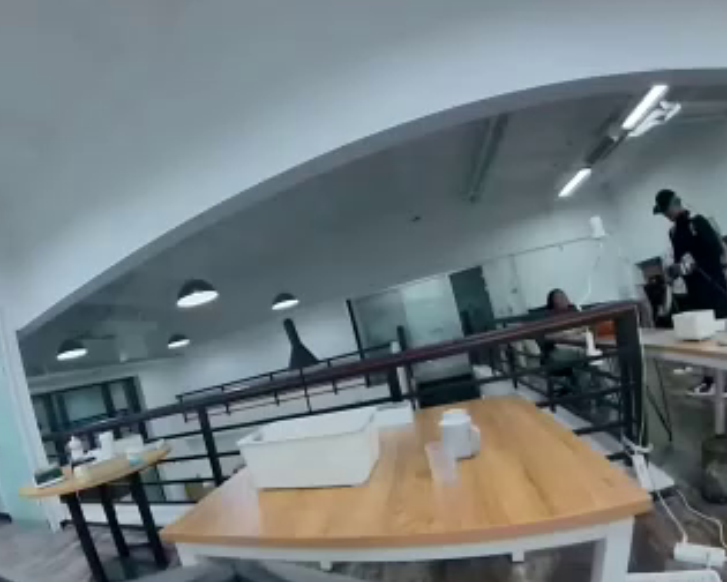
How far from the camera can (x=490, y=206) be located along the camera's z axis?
6.605m

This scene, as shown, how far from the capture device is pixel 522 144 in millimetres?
5265

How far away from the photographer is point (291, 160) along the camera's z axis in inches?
80.68

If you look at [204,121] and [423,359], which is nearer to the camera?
[423,359]

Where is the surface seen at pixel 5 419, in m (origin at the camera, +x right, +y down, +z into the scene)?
(-3.420, 1.062, 2.023)

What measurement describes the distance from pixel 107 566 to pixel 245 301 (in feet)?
18.155

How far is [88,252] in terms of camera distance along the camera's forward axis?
227.6 cm

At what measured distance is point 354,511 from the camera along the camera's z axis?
2.054 feet

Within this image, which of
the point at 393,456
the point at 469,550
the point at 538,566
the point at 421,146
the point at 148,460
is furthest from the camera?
the point at 421,146

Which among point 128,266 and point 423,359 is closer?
point 423,359

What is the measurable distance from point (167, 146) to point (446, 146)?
3.752 m

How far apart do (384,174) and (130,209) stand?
3.611m

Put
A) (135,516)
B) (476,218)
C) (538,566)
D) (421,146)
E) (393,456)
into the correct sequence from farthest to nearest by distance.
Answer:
1. (476,218)
2. (421,146)
3. (135,516)
4. (538,566)
5. (393,456)

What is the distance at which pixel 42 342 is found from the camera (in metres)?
3.917

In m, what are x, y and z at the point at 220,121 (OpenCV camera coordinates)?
(-0.856, -1.172, 2.184)

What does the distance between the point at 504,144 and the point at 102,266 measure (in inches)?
208.04

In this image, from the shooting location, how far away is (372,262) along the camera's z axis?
665.5cm

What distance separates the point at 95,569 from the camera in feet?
3.649

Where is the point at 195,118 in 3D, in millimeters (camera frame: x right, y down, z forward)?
(-1054, -1254, 2217)

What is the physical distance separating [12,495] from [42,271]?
98.31 inches

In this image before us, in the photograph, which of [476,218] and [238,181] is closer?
[238,181]

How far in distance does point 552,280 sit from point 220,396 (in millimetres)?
6217

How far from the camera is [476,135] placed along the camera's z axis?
4876 millimetres
